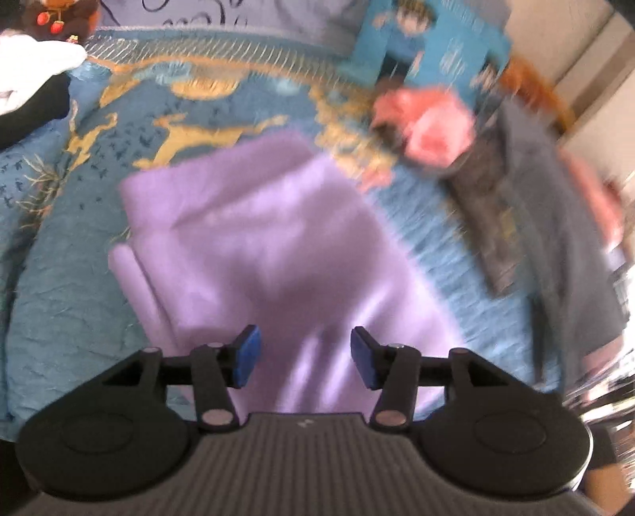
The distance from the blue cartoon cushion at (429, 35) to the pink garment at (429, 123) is two hundred seventy-five millimetres.
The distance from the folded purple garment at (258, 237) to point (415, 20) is five hundred eighty-eight millimetres.
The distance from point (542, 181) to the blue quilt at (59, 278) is eight hundred thirty-two millimetres.
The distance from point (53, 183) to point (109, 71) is two hundred forty-eight millimetres.
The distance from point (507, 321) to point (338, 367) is three hundred twenty-seven millimetres.
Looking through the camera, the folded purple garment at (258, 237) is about two hundred twelve millimetres away.
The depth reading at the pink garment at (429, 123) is three hundred eighty-five millimetres.
